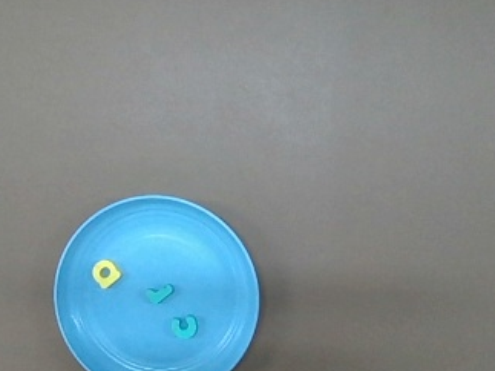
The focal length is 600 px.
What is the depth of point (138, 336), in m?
0.592
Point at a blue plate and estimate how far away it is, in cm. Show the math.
Position in the image: (155, 341)
Edge pixels: (54, 298), (258, 298)
Size in pixels = 258 - 54 = 204 px
True size ~ 19.7 cm
Distance = focal length * true size / size in pixels = 600 * 19.7 / 204 = 57.9 cm
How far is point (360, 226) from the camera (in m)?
0.564
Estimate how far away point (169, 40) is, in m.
0.571
